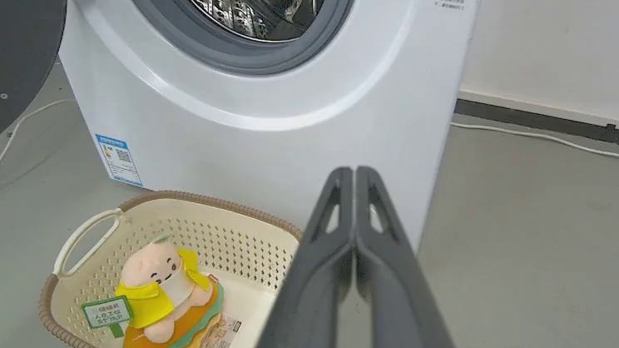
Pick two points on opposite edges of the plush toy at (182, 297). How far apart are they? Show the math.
Physical size ~ 12.7 cm
Edges: (129, 304), (223, 293)
Apparent size = sqrt((223 - 129)**2 + (304 - 293)**2) = 95 px
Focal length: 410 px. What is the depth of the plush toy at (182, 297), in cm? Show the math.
Distance from the camera = focal length * physical size / apparent size = 410 * 12.7 / 95 = 54.8 cm
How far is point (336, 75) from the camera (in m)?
0.517
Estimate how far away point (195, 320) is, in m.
0.544
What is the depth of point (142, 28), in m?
0.573
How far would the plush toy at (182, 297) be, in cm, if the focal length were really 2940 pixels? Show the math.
Distance from the camera = focal length * physical size / apparent size = 2940 * 12.7 / 95 = 393.0 cm
